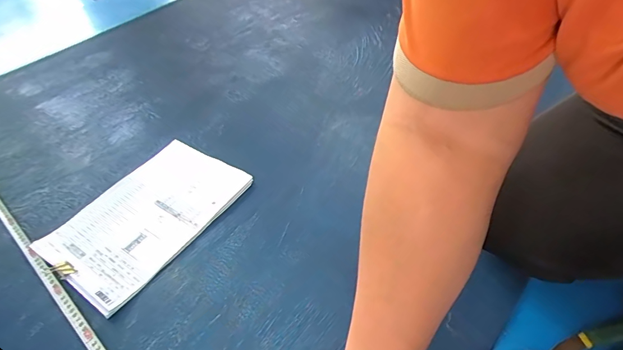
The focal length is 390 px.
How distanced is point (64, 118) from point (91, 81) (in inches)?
5.75

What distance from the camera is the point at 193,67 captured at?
3.263ft

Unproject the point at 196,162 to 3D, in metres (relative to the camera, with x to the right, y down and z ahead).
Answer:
(-0.214, -0.023, 0.715)

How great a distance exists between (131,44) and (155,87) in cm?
27.3

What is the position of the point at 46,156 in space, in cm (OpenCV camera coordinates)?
(-52.1, -3.7, 75.7)

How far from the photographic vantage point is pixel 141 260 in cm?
57.6

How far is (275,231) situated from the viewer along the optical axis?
602 mm

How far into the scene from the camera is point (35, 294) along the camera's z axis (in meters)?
0.554

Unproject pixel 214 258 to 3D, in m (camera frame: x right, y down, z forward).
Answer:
(-0.145, 0.125, 0.575)

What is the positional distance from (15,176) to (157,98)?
1.034 ft

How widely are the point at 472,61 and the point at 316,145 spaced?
534mm

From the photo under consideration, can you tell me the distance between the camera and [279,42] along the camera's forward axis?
1045mm

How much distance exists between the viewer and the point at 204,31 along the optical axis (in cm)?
111.8

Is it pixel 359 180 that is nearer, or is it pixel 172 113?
pixel 359 180

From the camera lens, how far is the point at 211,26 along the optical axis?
1142 millimetres

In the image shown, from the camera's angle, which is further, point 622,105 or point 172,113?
point 172,113

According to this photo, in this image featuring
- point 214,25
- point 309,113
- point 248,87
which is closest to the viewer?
point 309,113

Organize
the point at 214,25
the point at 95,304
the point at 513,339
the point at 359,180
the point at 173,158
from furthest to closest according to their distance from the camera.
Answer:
the point at 214,25
the point at 173,158
the point at 359,180
the point at 95,304
the point at 513,339

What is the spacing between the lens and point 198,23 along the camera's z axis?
3.808 feet

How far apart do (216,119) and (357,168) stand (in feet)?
1.073

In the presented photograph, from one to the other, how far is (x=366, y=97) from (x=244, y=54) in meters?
0.383

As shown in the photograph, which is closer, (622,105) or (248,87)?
(622,105)

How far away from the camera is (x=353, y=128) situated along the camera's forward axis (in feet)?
2.454
